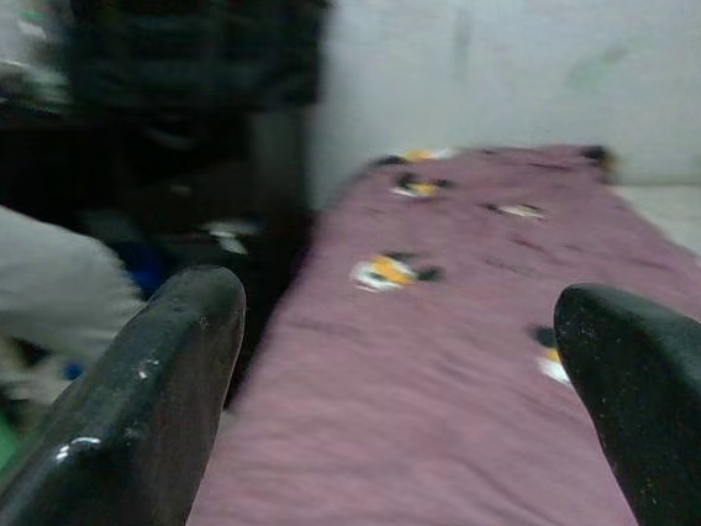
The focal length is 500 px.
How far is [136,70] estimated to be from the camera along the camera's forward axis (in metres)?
0.932

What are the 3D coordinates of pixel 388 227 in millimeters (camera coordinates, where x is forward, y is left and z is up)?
(944, -71, 65)

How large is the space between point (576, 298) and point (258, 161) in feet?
3.115

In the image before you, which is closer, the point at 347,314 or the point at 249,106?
the point at 347,314

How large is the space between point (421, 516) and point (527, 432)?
5.36 inches

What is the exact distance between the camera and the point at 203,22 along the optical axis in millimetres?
891

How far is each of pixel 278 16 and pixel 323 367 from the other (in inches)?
25.09

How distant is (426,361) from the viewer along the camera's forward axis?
57.7 cm

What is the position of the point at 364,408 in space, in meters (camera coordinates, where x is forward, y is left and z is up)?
(0.515, -0.015, -0.148)

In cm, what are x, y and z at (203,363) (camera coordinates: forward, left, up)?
(7.7, 2.2, -1.5)

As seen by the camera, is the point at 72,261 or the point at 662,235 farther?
the point at 662,235

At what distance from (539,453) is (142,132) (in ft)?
2.882

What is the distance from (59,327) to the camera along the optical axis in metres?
0.741

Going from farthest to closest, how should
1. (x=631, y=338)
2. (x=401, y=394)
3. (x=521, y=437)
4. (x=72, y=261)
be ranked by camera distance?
(x=72, y=261)
(x=401, y=394)
(x=521, y=437)
(x=631, y=338)

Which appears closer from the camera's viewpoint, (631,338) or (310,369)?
(631,338)

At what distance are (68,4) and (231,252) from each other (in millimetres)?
518

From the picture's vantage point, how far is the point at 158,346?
0.222 ft

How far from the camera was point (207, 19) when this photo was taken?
0.887 m

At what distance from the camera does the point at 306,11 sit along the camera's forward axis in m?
0.921

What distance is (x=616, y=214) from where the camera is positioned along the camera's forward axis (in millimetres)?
951

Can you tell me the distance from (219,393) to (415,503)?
360mm

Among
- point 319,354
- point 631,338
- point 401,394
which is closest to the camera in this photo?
point 631,338

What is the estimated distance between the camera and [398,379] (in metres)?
0.553
